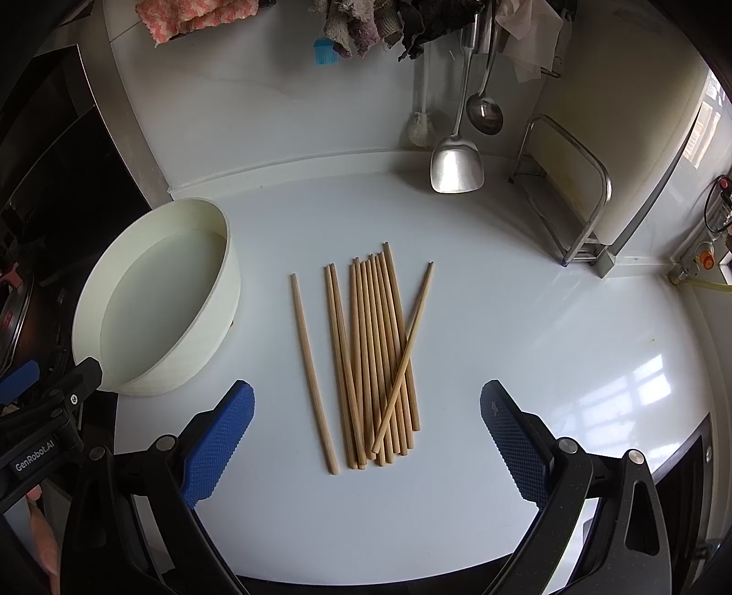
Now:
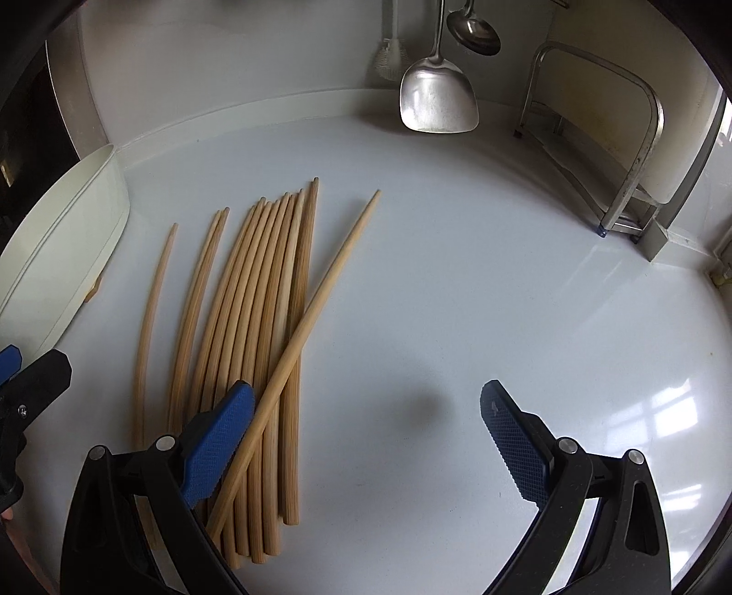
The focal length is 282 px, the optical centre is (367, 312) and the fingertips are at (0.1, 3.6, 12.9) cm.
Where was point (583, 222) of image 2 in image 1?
[552, 257]
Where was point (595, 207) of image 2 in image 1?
[561, 247]
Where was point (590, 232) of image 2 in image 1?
[556, 264]
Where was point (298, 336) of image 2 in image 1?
[406, 351]
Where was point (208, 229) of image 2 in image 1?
[325, 280]
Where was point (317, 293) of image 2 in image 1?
[411, 324]
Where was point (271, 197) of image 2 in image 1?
[361, 257]
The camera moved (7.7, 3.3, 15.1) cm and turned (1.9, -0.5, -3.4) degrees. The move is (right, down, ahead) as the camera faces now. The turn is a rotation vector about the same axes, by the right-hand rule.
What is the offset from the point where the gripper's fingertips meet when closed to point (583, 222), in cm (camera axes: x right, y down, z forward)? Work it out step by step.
Same point in image 1: (552, 257)
Lens distortion: too large to triangulate
Depth by eye ~ 20.6 cm
Right of the camera ~ 21.3 cm
Down from the camera ~ -8.9 cm
From the fingertips = (right, down, depth) - fingertips = (21.3, -8.9, 20.6) - (0.1, 3.6, 12.9) = (21.2, -12.5, 7.7) cm
Between the fingers? no
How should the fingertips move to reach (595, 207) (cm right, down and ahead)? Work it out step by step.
Same point in image 1: (561, 247)
Lens distortion: too large to triangulate
Depth by eye ~ 19.3 cm
Right of the camera ~ 22.3 cm
Down from the camera ~ -10.3 cm
From the fingertips = (right, down, depth) - fingertips = (22.3, -10.3, 19.3) - (0.1, 3.6, 12.9) = (22.2, -13.9, 6.4) cm
Between the fingers? no
